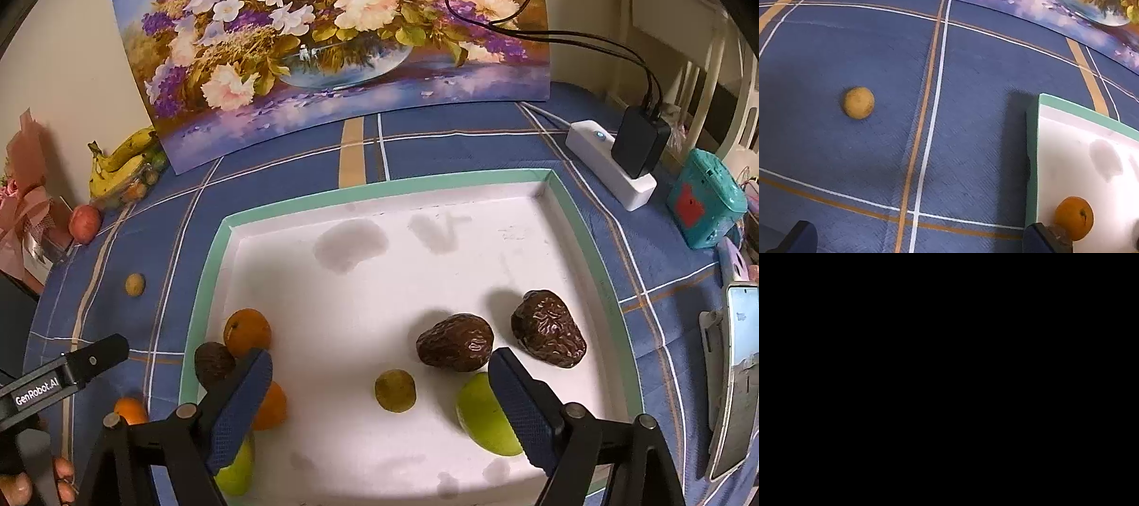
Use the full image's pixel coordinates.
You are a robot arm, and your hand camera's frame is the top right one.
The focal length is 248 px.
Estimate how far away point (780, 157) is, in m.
0.179
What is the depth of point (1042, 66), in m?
0.260
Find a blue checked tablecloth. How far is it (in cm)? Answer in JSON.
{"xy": [793, 148], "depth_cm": 18.3}
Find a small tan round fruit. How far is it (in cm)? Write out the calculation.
Location: (858, 103)
Opposite edges: (856, 119), (859, 86)
Size in the image = √((859 - 856)² + (119 - 86)²) = 33 px
True size ≈ 2.7 cm
Distance from the camera = focal length · true size / size in the image = 248 · 2.7 / 33 = 20.3 cm
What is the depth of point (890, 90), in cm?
21.7
